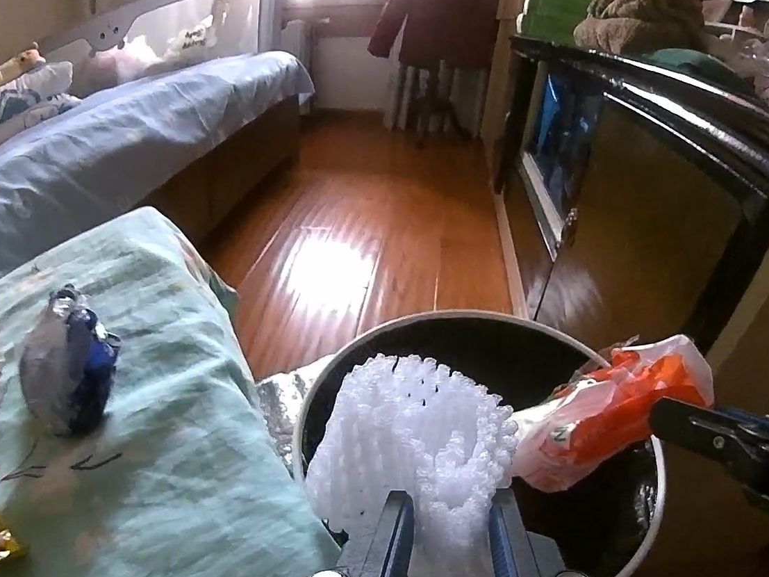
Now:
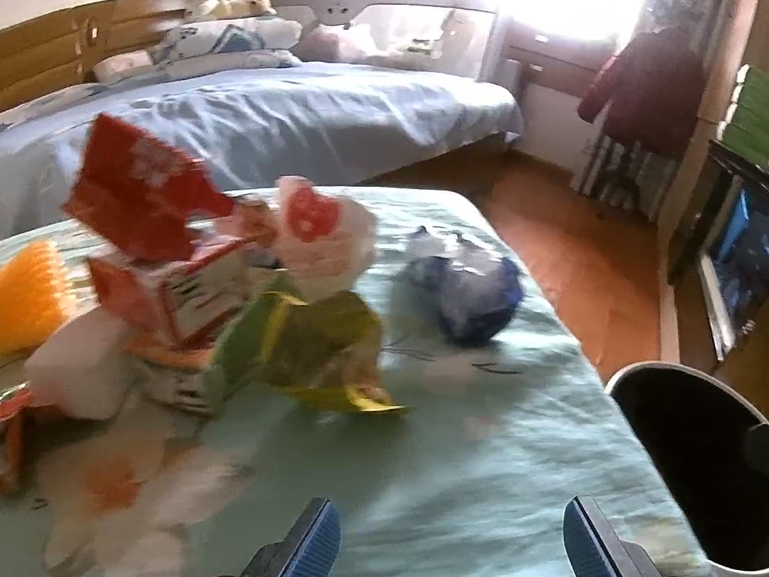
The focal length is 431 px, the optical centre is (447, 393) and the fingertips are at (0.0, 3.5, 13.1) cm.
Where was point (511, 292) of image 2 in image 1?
[92, 356]
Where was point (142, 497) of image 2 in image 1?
out of view
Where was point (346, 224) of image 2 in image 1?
out of view
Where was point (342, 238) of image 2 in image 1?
out of view
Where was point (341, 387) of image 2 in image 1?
out of view
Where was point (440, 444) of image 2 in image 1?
out of view
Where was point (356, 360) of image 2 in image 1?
out of view
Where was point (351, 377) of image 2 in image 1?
out of view
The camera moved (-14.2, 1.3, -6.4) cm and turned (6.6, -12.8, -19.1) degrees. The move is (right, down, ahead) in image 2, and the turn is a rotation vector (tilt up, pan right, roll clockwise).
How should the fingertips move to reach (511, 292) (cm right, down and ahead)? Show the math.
Same point in image 1: (92, 356)
Lens distortion: too large to triangulate
Depth by eye ≈ 23.0 cm
Right of the camera ≈ 3.5 cm
Down from the camera ≈ -5.6 cm
From the fingertips = (right, down, depth) - fingertips = (3.5, -5.6, 23.0) - (0.0, 3.5, 13.1) = (3.5, -9.1, 9.9) cm
Would closing now pinch that exact spot? no
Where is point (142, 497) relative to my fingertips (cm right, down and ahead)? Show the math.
Same point in image 1: out of view, so can't triangulate
Depth by eye ≈ 14.0 cm
Right of the camera ≈ -12.5 cm
Down from the camera ≈ 4.2 cm
From the fingertips = (right, down, depth) - fingertips = (-12.5, 4.2, 14.0) - (0.0, 3.5, 13.1) = (-12.5, 0.7, 0.9) cm
Would closing now pinch that exact spot? no
